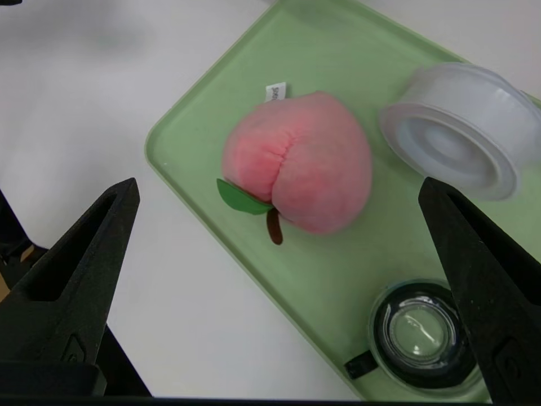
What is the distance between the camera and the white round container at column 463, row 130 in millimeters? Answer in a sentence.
It's roughly 231 mm from the lens.
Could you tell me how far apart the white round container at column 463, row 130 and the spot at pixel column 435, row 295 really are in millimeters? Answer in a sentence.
That's roughly 118 mm.
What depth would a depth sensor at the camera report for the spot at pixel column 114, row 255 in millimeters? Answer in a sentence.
It's about 95 mm away.
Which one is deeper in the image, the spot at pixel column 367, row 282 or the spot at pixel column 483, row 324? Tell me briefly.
Farther: the spot at pixel column 367, row 282
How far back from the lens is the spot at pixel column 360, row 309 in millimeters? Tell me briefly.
304 mm.
